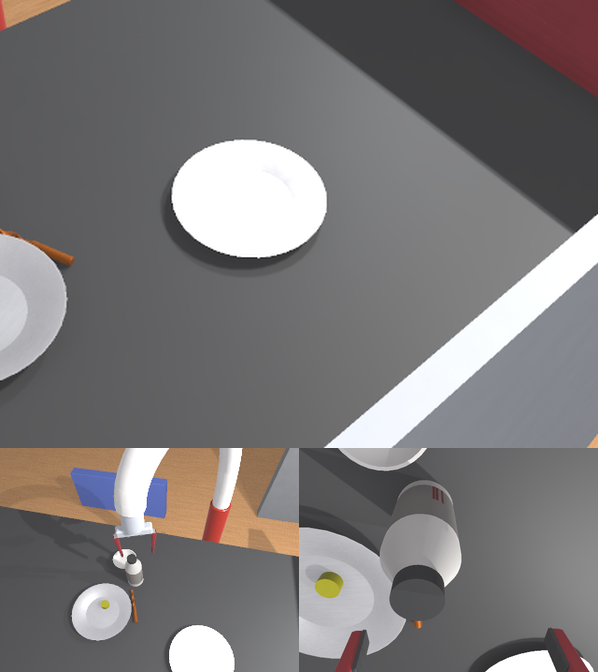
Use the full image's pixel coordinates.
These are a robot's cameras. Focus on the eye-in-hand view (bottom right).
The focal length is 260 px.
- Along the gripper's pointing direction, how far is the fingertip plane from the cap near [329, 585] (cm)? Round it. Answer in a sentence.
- Measured along the approach axis, the fingertips are short of the cap near [329, 585] by 14 cm.
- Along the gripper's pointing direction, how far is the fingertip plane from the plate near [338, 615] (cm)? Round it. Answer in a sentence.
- Measured along the approach axis, the fingertips are short of the plate near [338, 615] by 15 cm.
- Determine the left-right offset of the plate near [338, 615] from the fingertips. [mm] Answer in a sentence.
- Laterally, the plate near [338, 615] lies away from the gripper tips by 133 mm left.
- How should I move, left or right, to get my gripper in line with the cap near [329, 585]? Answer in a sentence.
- From the hand's current position, the cap near [329, 585] is to the left.
